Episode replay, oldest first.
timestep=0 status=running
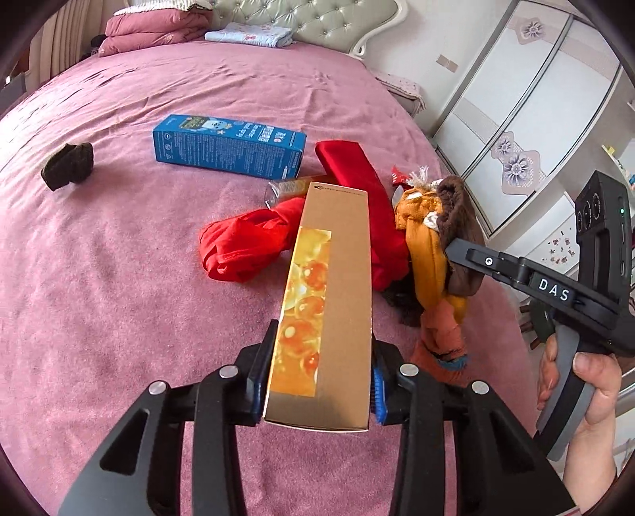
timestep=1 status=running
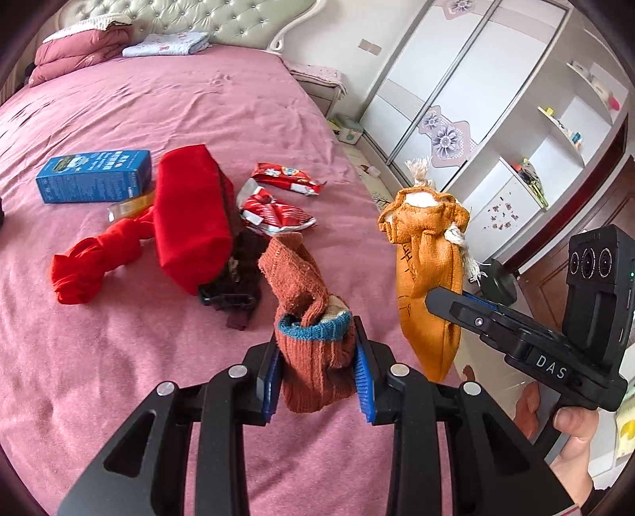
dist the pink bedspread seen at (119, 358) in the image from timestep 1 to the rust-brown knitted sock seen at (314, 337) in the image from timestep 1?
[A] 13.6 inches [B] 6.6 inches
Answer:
B
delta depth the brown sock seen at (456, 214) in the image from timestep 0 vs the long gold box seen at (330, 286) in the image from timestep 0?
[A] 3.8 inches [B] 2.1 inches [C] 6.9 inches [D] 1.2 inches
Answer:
B
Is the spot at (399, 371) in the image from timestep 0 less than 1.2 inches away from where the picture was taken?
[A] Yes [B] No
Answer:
B
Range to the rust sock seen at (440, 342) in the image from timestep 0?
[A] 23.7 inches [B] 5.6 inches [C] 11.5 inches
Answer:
B
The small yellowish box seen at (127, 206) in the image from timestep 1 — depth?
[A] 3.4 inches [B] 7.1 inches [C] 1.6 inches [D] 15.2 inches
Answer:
B
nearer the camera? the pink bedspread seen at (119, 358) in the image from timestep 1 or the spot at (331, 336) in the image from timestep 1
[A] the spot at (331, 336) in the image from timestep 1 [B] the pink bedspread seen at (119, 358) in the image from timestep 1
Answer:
A
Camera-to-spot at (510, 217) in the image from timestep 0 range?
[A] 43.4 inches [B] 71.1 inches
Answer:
A
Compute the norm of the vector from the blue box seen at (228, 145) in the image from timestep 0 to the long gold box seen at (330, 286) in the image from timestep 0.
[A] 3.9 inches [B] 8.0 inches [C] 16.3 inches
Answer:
B
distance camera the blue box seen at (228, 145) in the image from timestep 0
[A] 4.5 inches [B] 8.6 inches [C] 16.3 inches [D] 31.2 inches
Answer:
B
